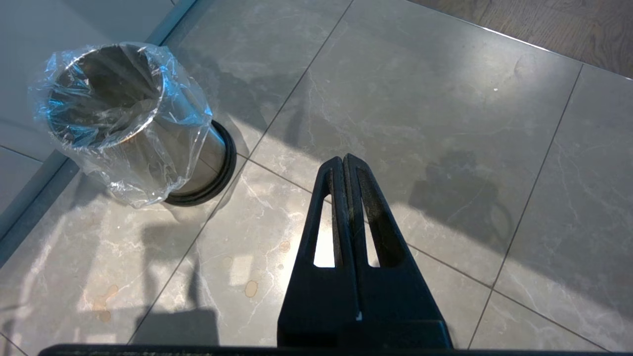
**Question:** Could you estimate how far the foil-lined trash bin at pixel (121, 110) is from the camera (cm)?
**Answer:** I'd estimate 56.9 cm.

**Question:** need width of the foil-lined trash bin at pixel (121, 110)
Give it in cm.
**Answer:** Maybe 22.6 cm.

